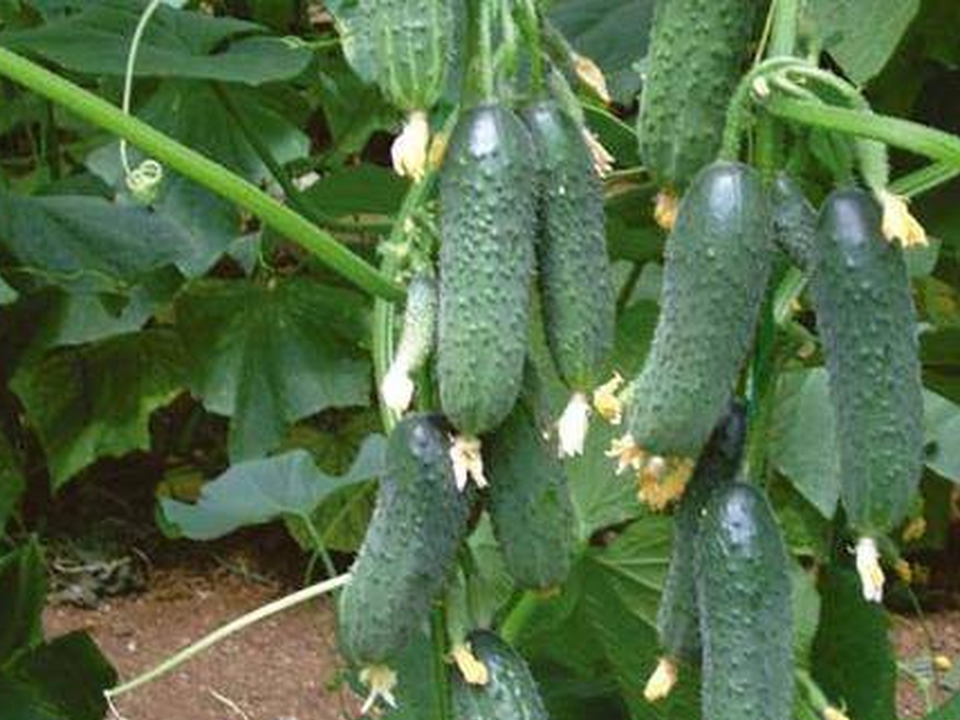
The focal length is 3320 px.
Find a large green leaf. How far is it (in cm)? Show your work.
Position in the image: (268, 492)
Opposite edges: (169, 521), (380, 458)
Apparent size = √((380 - 169)² + (521 - 458)²) = 220 px
True size ≈ 10.3 cm
Depth = focal length × true size / apparent size = 3320 × 10.3 / 220 = 155.4 cm
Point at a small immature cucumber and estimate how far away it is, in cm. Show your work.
Position in the image: (866, 360)
Opposite edges: (848, 189), (884, 530)
Apparent size = √((884 - 848)² + (530 - 189)²) = 343 px
True size ≈ 10.1 cm
Depth = focal length × true size / apparent size = 3320 × 10.1 / 343 = 97.8 cm
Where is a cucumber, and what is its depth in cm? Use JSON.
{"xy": [745, 644], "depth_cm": 99.0}
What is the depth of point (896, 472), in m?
0.974
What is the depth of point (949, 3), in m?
1.453
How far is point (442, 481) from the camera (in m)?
1.001
